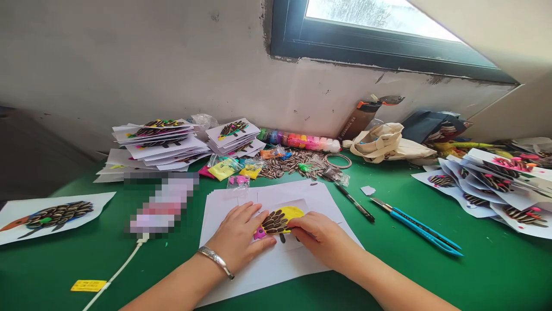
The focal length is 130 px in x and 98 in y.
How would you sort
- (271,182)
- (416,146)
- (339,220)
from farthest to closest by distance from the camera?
(416,146)
(271,182)
(339,220)

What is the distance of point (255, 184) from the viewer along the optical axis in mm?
359

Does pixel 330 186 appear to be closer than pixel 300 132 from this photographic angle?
Yes

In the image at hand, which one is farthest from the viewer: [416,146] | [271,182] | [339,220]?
[416,146]

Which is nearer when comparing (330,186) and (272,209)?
(272,209)

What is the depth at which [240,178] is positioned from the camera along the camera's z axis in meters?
0.361

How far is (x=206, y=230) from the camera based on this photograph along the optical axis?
0.259 metres

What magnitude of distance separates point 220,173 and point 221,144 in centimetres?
11.2

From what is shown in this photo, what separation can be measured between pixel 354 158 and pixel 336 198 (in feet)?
0.796

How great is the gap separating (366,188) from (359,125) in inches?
12.05

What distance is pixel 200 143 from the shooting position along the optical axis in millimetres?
400

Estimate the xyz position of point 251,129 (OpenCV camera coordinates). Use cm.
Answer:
(-7.4, -11.2, 42.9)

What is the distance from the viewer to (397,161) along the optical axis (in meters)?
0.506

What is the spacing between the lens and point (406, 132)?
1.877ft

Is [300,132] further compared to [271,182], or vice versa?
[300,132]

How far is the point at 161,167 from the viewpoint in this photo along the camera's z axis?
1.061 ft

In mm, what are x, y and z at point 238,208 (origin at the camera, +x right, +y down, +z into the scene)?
(-76, 146, 281)

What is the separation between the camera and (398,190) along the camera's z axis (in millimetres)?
399

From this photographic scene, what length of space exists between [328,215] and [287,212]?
3.72 inches

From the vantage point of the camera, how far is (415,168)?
49.3cm

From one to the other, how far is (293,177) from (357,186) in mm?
191

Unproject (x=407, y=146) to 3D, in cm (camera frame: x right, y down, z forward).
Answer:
(44.8, -4.1, 45.1)

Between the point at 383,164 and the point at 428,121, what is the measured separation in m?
0.289
